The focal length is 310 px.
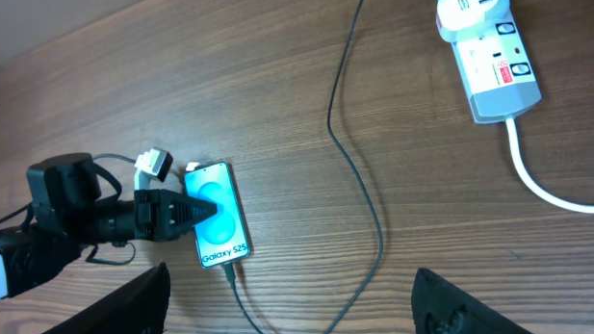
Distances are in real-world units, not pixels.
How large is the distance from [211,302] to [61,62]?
639 millimetres

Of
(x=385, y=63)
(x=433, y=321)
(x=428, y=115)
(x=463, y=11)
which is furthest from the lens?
(x=385, y=63)

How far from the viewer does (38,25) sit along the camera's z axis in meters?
0.67

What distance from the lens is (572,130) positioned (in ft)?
1.11

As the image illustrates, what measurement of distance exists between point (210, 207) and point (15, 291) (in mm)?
223

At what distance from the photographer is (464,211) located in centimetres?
35.8

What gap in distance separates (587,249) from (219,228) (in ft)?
1.38

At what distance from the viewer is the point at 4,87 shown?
2.433 feet

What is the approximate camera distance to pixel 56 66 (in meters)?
0.69

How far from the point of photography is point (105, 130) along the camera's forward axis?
0.59 meters

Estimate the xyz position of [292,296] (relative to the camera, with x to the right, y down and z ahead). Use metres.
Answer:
(-0.006, 0.169, 0.404)

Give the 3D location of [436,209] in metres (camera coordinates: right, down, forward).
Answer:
(0.164, 0.050, 0.368)

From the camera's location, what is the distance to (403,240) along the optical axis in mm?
373

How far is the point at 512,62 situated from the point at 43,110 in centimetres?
85.9

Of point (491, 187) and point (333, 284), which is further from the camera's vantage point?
point (333, 284)

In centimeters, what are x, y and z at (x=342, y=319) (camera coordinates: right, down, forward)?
(5.5, 18.5, 37.9)

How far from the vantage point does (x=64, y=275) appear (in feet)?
1.80

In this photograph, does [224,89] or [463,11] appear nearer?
[463,11]

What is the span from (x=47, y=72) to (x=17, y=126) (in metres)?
0.14

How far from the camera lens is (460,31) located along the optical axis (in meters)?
0.36

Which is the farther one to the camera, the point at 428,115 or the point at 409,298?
the point at 428,115

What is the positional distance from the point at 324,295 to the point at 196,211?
201 mm

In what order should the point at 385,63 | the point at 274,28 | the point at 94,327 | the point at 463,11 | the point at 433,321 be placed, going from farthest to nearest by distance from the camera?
the point at 274,28 → the point at 385,63 → the point at 463,11 → the point at 433,321 → the point at 94,327
